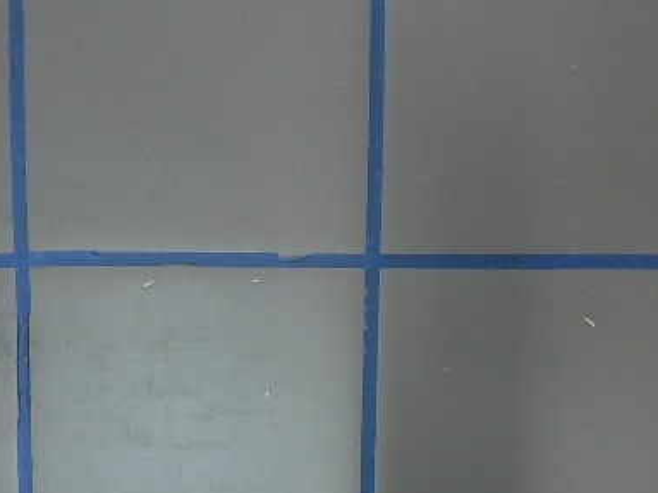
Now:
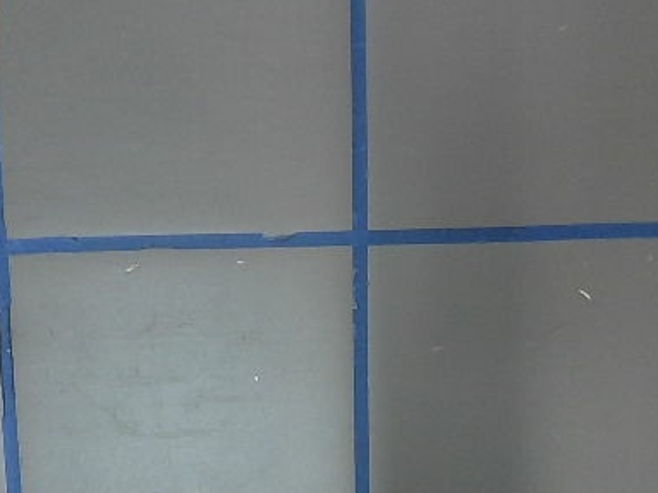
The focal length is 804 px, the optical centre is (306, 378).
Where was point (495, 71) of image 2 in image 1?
[508, 104]
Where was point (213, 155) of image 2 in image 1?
[232, 176]
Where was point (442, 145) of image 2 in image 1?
[454, 173]
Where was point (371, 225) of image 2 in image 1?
[384, 249]
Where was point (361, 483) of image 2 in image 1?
out of view
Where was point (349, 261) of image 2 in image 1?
[361, 283]
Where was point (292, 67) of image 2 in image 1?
[312, 94]
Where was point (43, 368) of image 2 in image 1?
[59, 377]
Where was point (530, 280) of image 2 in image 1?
[536, 307]
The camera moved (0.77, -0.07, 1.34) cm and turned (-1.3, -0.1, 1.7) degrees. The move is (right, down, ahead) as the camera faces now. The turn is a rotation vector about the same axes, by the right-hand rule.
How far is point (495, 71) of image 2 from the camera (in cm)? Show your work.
In image 1: (508, 104)
Lens distortion: small
Corrected for the turn = (508, 104) rotated by (1.3, 0.1, -1.7) degrees = (503, 77)
Parallax in x = 503 - 495 = 8 px, too small to triangulate
Depth ≈ 51.0 cm
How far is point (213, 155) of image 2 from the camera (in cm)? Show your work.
In image 1: (232, 176)
Lens distortion: small
Corrected for the turn = (232, 176) rotated by (1.3, 0.1, -1.7) degrees = (227, 159)
Parallax in x = 227 - 213 = 14 px
Pixels from centre = 227 - 306 = -79 px
Depth = (focal length * move right - pixels from centre * move ahead) / parallax = (804 * 0.77 - (-79) * 1.34) / 14 = (619.08 - (-105.86)) / 14 = 724.94 / 14 = 51.8 cm
